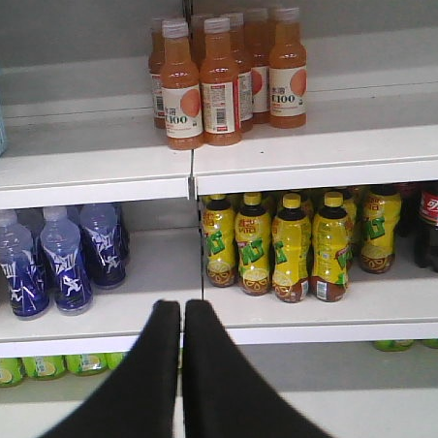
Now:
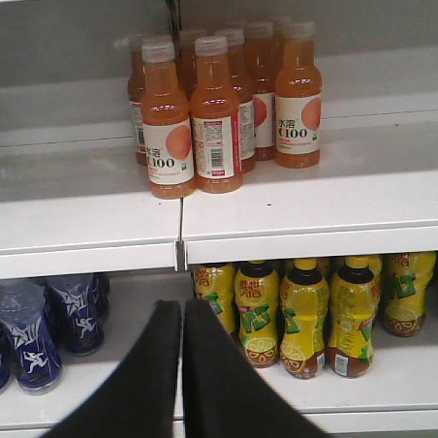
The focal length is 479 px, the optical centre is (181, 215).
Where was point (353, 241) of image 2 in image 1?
[325, 176]
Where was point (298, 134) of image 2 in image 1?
[287, 99]
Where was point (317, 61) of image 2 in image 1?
[303, 41]
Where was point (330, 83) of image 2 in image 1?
[315, 62]
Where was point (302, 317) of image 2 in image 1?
[289, 247]
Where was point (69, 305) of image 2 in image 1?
[98, 244]
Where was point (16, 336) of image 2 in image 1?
[58, 264]
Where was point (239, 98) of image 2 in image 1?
[240, 68]
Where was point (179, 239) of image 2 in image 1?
[191, 176]
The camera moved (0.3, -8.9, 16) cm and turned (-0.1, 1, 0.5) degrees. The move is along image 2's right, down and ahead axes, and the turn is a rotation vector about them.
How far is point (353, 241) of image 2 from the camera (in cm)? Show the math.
Match in image 1: (325, 176)
Lens distortion: small
With the camera's turn undone = (325, 176) rotated by (0.1, -1, -0.5) degrees = (316, 174)
Shift in y = 174 - 241 = -67 px
Pixels from centre = 174 - 215 = -41 px
Depth = (focal length · move down - pixels from centre · move ahead) / shift = (479 · (-8.9) - (-41) · 16) / (-67) = (-4263.1 - (-656)) / (-67) = -3607.1 / (-67) = 53.8 cm
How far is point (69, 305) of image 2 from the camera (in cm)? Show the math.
Match in image 1: (98, 244)
Lens distortion: small
With the camera's turn undone = (98, 244) rotated by (0.1, -1, -0.5) degrees = (90, 244)
Shift in y = 244 - 305 = -61 px
Pixels from centre = 244 - 215 = 29 px
Depth = (focal length · move down - pixels from centre · move ahead) / shift = (479 · (-8.9) - 29 · 16) / (-61) = (-4263.1 - 464) / (-61) = -4727.1 / (-61) = 77.5 cm
